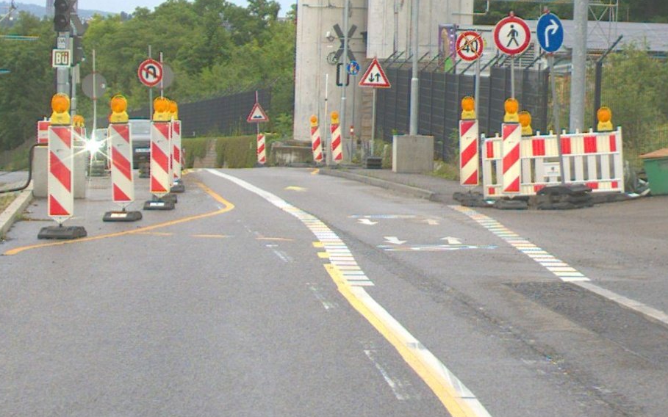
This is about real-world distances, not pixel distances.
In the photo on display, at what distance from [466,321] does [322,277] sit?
16.4ft

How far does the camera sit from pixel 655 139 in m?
45.8

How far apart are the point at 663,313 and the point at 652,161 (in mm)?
22476

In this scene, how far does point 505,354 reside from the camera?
53.2 feet

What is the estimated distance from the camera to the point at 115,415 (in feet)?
42.0

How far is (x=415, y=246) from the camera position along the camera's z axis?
28.8m

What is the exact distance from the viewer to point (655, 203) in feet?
124

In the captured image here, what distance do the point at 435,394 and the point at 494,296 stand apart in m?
7.22

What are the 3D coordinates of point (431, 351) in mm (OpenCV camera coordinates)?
(631, 923, 16406)

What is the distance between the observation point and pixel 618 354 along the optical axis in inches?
649

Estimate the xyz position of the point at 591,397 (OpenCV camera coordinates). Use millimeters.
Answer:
(1416, 1035, 13885)

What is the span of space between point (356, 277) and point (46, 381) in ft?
30.7

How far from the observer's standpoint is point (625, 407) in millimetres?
13557

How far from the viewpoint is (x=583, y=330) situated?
18.0 meters

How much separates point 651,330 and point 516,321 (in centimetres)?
120

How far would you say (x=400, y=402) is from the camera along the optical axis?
44.8ft

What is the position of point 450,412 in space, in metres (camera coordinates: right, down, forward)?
(0.60, 1.05, 13.09)
